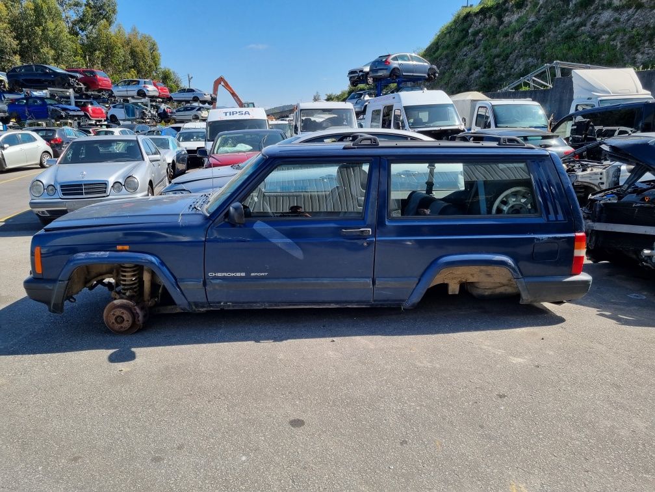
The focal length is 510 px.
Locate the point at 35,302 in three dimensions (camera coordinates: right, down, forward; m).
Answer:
(-3.03, 0.58, 5.30)

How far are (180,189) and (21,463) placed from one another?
5.89m

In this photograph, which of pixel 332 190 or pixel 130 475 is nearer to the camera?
pixel 130 475

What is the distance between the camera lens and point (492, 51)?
3425cm

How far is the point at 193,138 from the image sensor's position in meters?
19.4

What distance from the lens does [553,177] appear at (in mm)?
4430

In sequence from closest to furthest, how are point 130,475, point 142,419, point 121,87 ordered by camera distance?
point 130,475
point 142,419
point 121,87

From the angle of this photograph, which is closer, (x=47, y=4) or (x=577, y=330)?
(x=577, y=330)

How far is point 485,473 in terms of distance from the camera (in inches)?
104

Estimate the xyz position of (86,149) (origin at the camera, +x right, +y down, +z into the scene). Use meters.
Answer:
(-4.82, -1.93, 10.23)

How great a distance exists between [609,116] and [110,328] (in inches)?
445

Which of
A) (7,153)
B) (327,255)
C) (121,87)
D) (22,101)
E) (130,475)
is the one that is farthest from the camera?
(121,87)

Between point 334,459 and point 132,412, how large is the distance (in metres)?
1.37

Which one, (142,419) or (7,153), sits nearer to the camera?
(142,419)

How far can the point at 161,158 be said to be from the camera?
11.1m

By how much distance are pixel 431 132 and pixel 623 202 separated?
30.6ft

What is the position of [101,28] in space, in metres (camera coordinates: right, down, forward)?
(-24.21, -23.17, 54.56)

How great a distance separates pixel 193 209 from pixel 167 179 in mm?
9171

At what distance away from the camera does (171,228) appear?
4230 mm

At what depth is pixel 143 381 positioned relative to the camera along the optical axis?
364cm

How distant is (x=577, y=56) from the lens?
26.8 meters

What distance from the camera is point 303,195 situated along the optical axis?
4.40 m

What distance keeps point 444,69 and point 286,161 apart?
3859cm
